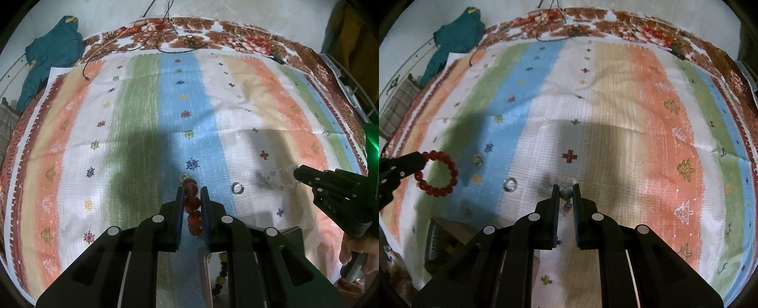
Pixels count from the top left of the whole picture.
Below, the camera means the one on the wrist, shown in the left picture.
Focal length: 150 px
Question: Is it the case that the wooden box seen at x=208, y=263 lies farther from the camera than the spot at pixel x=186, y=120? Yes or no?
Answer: no

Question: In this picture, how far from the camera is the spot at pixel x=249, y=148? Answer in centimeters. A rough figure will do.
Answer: 27 centimeters

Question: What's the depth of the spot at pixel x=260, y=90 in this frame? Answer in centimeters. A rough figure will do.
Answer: 36 centimeters

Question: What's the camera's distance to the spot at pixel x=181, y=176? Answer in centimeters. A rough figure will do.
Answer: 24 centimeters

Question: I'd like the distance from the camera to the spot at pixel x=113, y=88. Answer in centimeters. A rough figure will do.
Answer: 33 centimeters

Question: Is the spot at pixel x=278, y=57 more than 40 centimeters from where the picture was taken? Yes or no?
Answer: yes

